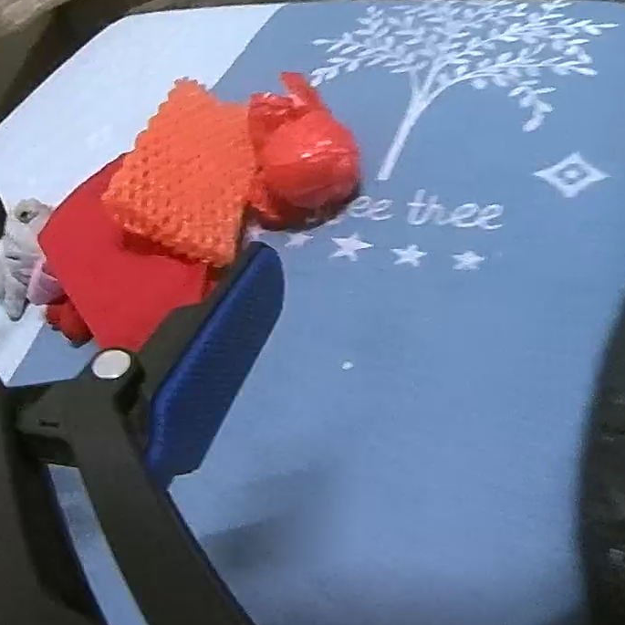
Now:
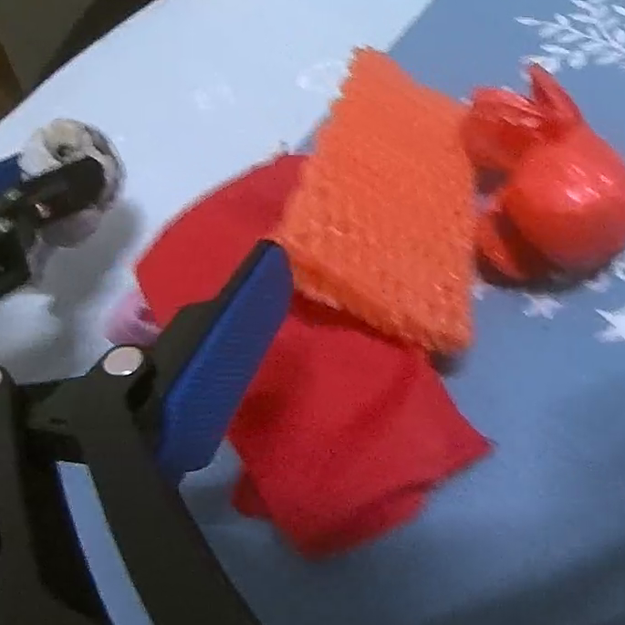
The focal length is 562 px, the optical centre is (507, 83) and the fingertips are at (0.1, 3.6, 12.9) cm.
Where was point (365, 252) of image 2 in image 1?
[161, 201]
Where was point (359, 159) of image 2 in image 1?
[164, 149]
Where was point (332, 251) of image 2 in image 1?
[136, 200]
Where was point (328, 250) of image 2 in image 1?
[134, 199]
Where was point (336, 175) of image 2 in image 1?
[146, 159]
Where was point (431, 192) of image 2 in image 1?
[215, 167]
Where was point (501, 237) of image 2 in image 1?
[266, 194]
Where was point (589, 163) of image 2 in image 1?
[310, 134]
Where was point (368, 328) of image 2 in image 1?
[167, 251]
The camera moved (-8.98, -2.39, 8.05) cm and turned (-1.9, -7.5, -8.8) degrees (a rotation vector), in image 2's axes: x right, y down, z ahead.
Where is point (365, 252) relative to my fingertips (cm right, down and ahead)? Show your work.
Match in image 1: (161, 201)
Lens distortion: large, but it mostly cancels out here
Without the rotation = (161, 201) rotated by (1.9, 7.5, 8.8) degrees = (245, 130)
Shift in y = 130 - 252 = -122 px
Pixels from centre = 130 - 83 = 47 px
Depth = (focal length × move down - pixels from centre × move ahead) / shift = (562 × (-2.39) - 47 × 8.05) / (-122) = (-1343.18 - 378.35) / (-122) = -1721.53 / (-122) = 14.1 cm
Right of the camera ≈ -3.8 cm
Down from the camera ≈ 4.5 cm
Offset = (right, down, depth) - fingertips = (-3.8, 4.5, 14.1) - (0.1, 3.6, 12.9) = (-3.9, 0.9, 1.2) cm
Would the fingertips close on that exact spot? maybe
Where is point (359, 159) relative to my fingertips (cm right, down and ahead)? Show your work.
Match in image 1: (164, 149)
Lens distortion: too large to triangulate
Estimated depth ≈ 17.1 cm
Right of the camera ≈ -4.7 cm
Down from the camera ≈ 2.4 cm
Offset = (right, down, depth) - fingertips = (-4.7, 2.4, 17.1) - (0.1, 3.6, 12.9) = (-4.8, -1.2, 4.2) cm
Would the fingertips close on that exact spot? no
